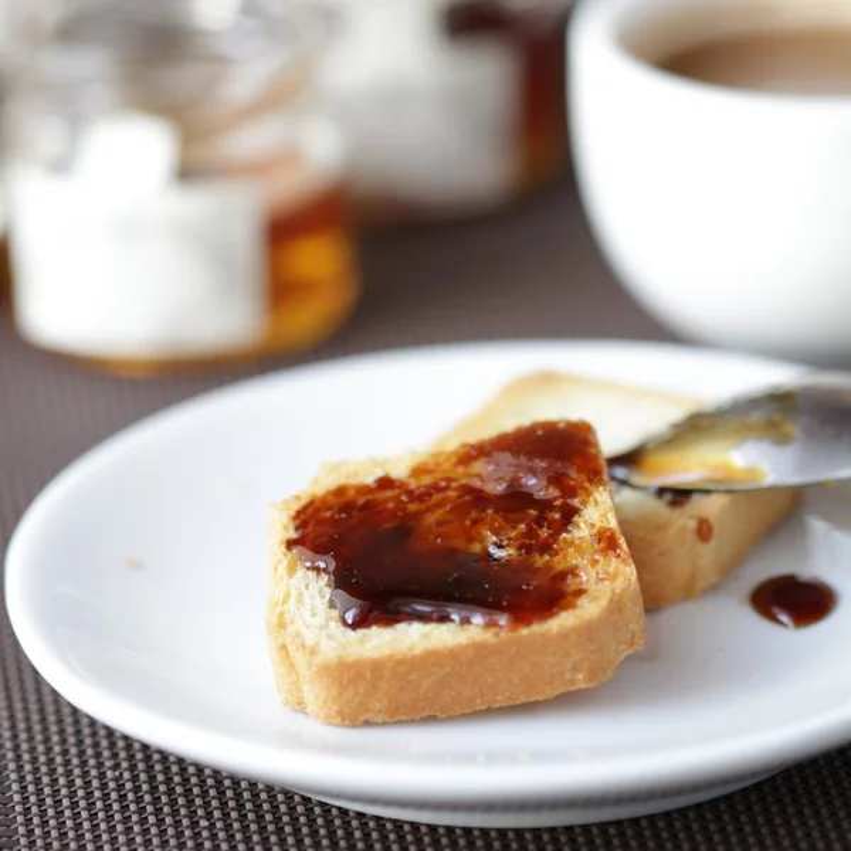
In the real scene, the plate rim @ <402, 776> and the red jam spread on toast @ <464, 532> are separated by 62 mm, point to point.
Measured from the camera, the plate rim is 418 mm away.
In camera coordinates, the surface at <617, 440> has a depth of 534 mm.
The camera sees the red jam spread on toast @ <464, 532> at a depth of 463 mm.
